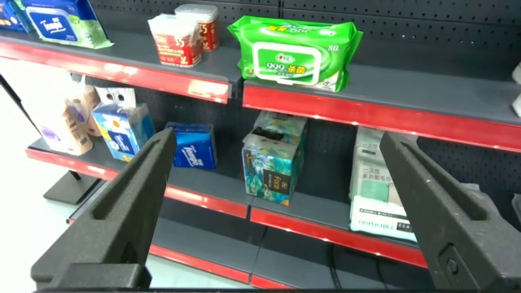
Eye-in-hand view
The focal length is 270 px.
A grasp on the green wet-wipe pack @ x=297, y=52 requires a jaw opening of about 103 mm.
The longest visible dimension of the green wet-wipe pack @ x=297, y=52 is 180 mm.
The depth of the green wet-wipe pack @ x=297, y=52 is 423 mm.
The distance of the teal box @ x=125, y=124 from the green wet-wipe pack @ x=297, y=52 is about 531 mm.
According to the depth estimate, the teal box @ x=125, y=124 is 730 mm from the camera.
